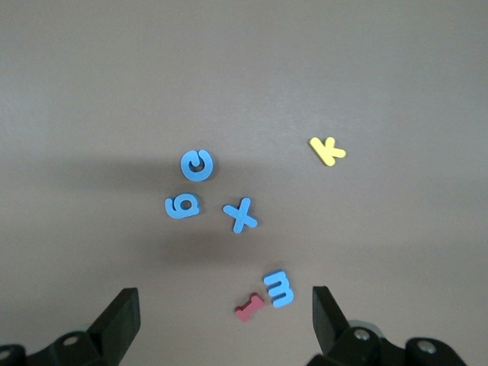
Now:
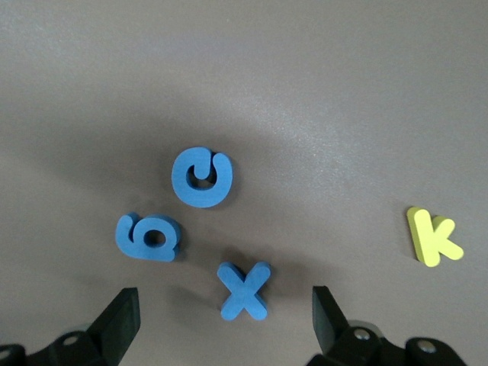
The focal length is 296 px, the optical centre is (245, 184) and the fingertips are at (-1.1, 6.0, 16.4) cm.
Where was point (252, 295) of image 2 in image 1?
[245, 215]
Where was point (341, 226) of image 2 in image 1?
[277, 162]
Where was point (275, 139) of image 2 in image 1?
[226, 132]
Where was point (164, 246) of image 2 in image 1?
[192, 207]
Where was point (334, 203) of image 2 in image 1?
[269, 152]
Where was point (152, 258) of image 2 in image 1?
[188, 215]
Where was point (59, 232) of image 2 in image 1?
[138, 220]
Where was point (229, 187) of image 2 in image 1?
[212, 165]
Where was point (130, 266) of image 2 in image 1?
[179, 223]
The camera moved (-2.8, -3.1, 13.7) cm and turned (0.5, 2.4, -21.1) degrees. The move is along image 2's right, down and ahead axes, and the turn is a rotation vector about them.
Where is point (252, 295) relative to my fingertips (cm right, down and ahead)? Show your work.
Same point in image 1: (245, 215)
Lens distortion: small
With the camera's turn undone = (245, 215) rotated by (-0.5, -2.4, 21.1) degrees = (221, 213)
Disparity in y = 213 - 295 = -82 px
Pixels from centre = 213 - 184 = 29 px
Depth = (focal length * move down - pixels from centre * move ahead) / disparity = (296 * (-3.1) - 29 * 13.7) / (-82) = (-917.6 - 397.3) / (-82) = -1314.9 / (-82) = 16.0 cm
Right of the camera = (x - centre x) * depth / focal length = (252 - 245) * 16.0 / 296 = 0.4 cm
Down from the camera = (y - centre y) * depth / focal length = (295 - 184) * 16.0 / 296 = 6.0 cm
From the fingertips = (right, down, depth) - fingertips = (0.4, 6.0, 16.0) - (-1.1, 6.0, 16.4) = (1.5, 0.0, -0.4) cm
Between the fingers? yes
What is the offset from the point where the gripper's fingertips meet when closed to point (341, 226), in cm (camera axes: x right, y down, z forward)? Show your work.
Same point in image 1: (277, 162)
Lens distortion: small
With the camera's turn undone = (277, 162) rotated by (-0.5, -2.4, 21.1) degrees = (270, 175)
Disparity in x = 270 - 341 = -71 px
Pixels from centre = 270 - 245 = 25 px
Depth = (focal length * move right - pixels from centre * move ahead) / disparity = (296 * (-2.8) - 25 * 13.7) / (-71) = (-828.8 - 342.5) / (-71) = -1171.3 / (-71) = 16.5 cm
Right of the camera = (x - centre x) * depth / focal length = (341 - 245) * 16.5 / 296 = 5.4 cm
Down from the camera = (y - centre y) * depth / focal length = (226 - 184) * 16.5 / 296 = 2.3 cm
From the fingertips = (right, down, depth) - fingertips = (5.4, 2.3, 16.5) - (-1.1, 6.0, 16.4) = (6.5, -3.7, 0.1) cm
Between the fingers? no
